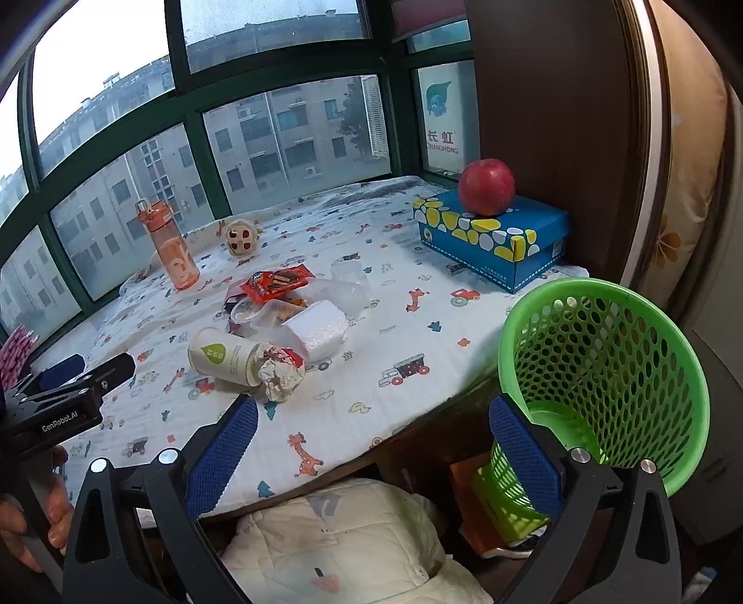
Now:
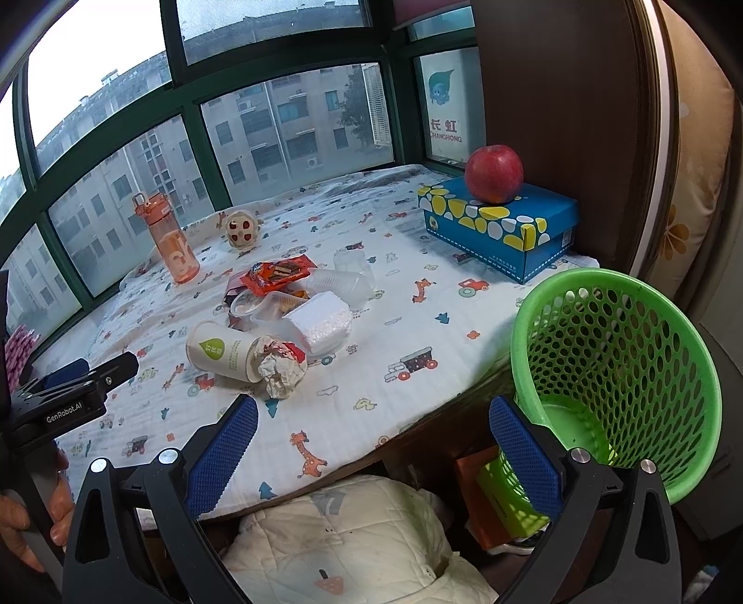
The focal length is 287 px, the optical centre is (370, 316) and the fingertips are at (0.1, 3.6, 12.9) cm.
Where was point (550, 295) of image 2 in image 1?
[538, 304]
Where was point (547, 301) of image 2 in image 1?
[536, 310]
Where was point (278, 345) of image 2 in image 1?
[278, 350]
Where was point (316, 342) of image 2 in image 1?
[313, 349]
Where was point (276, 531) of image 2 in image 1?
[273, 531]
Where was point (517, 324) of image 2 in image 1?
[504, 331]
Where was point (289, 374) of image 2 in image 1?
[288, 378]
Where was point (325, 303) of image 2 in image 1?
[322, 311]
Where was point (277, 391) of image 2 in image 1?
[276, 395]
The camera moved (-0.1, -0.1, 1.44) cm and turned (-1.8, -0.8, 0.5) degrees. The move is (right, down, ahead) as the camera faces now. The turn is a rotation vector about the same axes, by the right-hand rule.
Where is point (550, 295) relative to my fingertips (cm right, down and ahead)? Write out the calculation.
In image 1: (538, 304)
Lens distortion: too large to triangulate
Depth ≈ 25.8 cm
Right of the camera ≈ 18.8 cm
Down from the camera ≈ -2.2 cm
Offset = (right, down, depth) - fingertips = (18.8, -2.2, 25.8) - (0.1, 3.6, 12.9) = (18.7, -5.8, 12.9) cm
Between the fingers? no
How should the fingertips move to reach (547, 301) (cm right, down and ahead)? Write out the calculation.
In image 1: (536, 310)
Lens distortion: too large to triangulate
Depth ≈ 25.8 cm
Right of the camera ≈ 18.5 cm
Down from the camera ≈ -1.5 cm
Offset = (right, down, depth) - fingertips = (18.5, -1.5, 25.8) - (0.1, 3.6, 12.9) = (18.4, -5.1, 12.9) cm
Between the fingers? no
